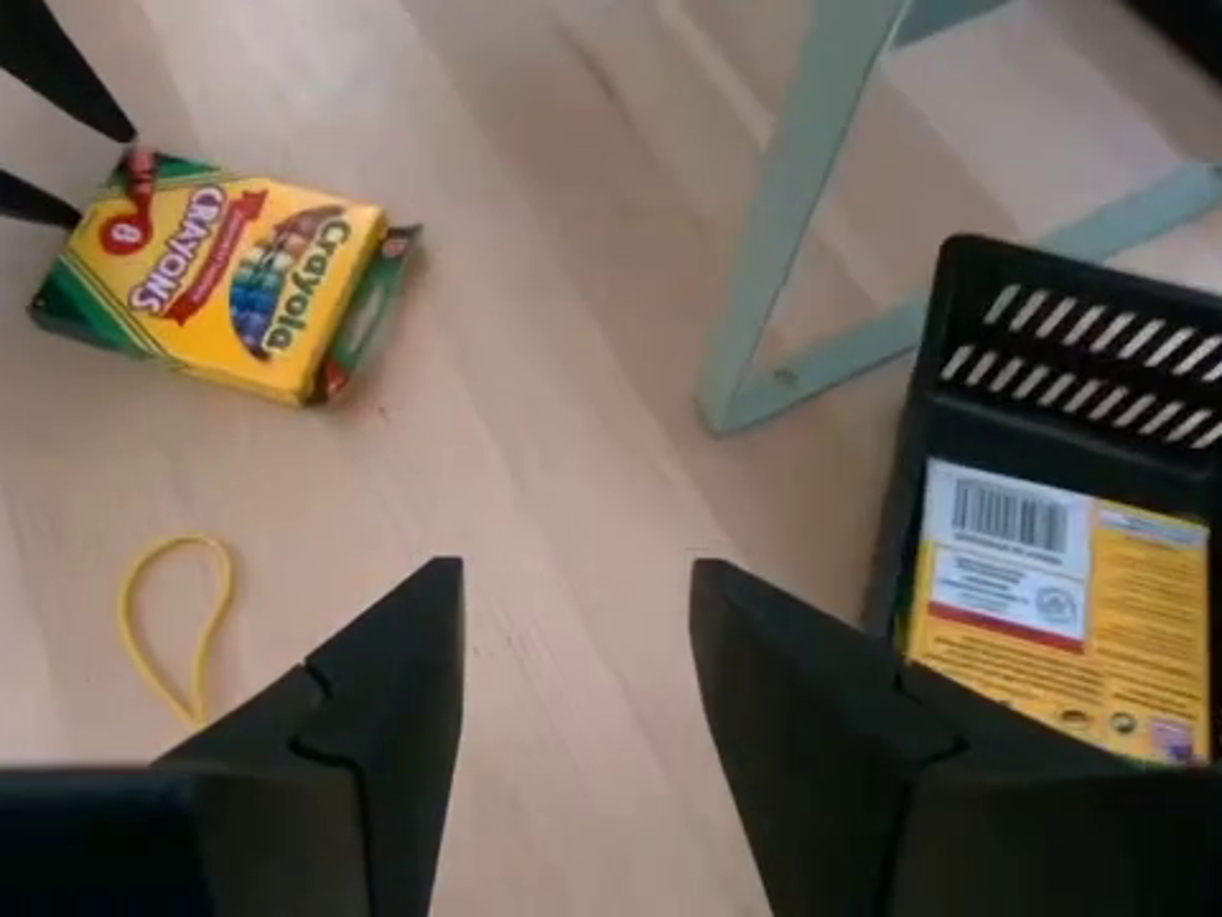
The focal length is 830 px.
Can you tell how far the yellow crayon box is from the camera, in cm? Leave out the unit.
26.9
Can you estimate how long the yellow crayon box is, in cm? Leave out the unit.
10.7
